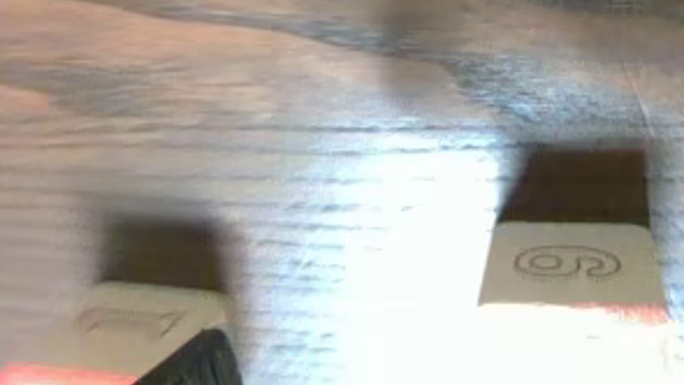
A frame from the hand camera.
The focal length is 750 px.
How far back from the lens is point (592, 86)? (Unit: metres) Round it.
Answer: 0.13 metres
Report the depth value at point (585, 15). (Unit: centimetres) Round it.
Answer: 12 centimetres
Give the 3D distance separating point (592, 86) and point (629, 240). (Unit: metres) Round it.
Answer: 0.03 metres
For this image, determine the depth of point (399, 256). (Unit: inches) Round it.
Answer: 6 inches
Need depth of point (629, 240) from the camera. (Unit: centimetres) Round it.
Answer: 13 centimetres
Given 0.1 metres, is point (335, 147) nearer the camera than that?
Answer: No
